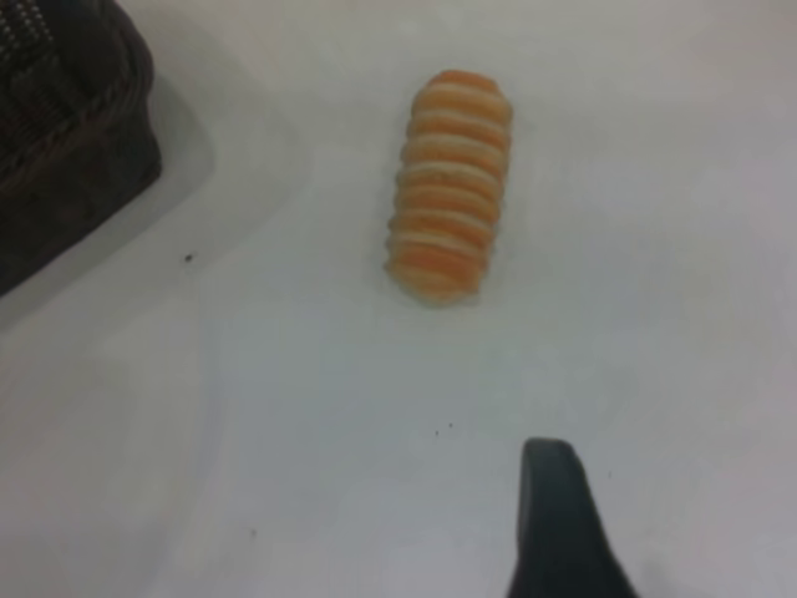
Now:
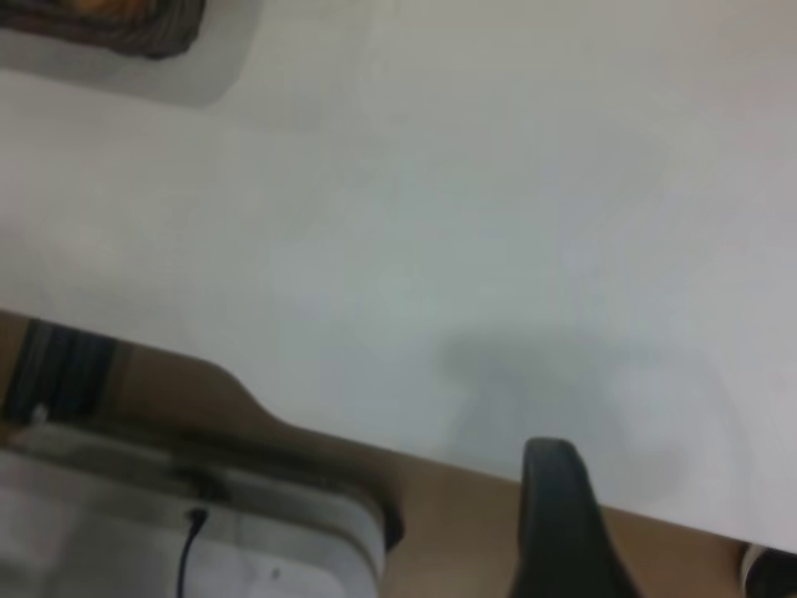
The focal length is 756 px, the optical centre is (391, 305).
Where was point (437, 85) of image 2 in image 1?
[432, 349]
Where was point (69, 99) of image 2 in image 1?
[60, 415]
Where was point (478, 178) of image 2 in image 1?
[490, 439]
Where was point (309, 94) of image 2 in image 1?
[302, 375]
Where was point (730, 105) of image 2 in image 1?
[743, 329]
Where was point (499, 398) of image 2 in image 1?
out of view
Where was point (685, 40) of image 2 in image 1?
[678, 273]
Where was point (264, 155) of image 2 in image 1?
[260, 444]
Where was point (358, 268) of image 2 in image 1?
[370, 558]
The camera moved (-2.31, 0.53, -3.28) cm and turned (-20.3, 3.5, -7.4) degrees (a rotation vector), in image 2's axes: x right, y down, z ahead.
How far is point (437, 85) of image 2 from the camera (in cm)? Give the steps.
In image 1: (432, 349)
Lens distortion: small
Without the rotation = (432, 349) rotated by (20.3, -3.5, 7.4) degrees = (398, 77)
Shift in x = 398 - 437 = -39 px
Pixels from centre = 398 - 391 = 7 px
Depth = (focal length × move right - pixels from centre × move ahead) / shift = (756 × (-2.31) - 7 × (-3.28)) / (-39) = (-1746.36 - (-22.96)) / (-39) = -1723.4 / (-39) = 44.2 cm
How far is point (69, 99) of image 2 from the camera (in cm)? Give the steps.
In image 1: (60, 415)
Lens distortion: small
Without the rotation = (60, 415) rotated by (20.3, -3.5, 7.4) degrees = (1, 94)
Shift in x = 1 - 69 = -68 px
Pixels from centre = 1 - 391 = -390 px
Depth = (focal length × move right - pixels from centre × move ahead) / shift = (756 × (-2.31) - (-390) × (-3.28)) / (-68) = (-1746.36 - 1279.2) / (-68) = -3025.56 / (-68) = 44.5 cm
